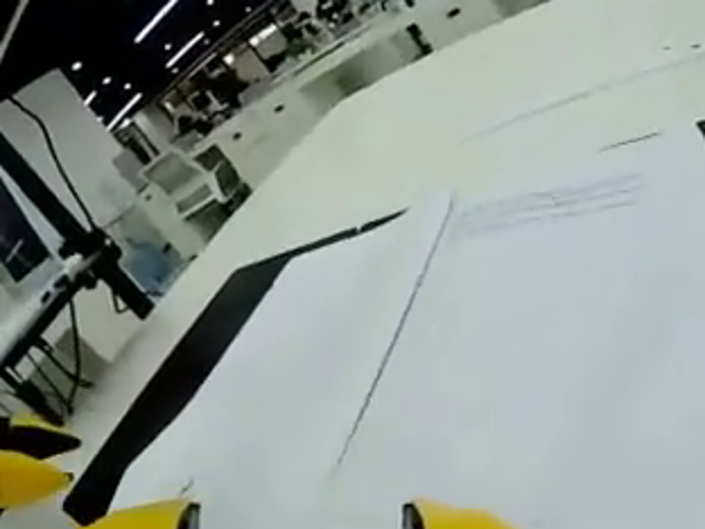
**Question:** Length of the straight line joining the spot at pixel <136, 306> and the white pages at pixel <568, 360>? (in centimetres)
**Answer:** 66.7

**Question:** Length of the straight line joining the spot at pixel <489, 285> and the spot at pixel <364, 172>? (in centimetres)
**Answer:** 33.9

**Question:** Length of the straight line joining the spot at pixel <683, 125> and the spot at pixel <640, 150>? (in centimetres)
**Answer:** 4.9

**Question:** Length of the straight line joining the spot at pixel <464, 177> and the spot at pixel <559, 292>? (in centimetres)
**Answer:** 20.0

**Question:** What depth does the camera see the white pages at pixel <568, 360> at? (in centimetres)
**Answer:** 17.5

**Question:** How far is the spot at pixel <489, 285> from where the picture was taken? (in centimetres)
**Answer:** 24.4

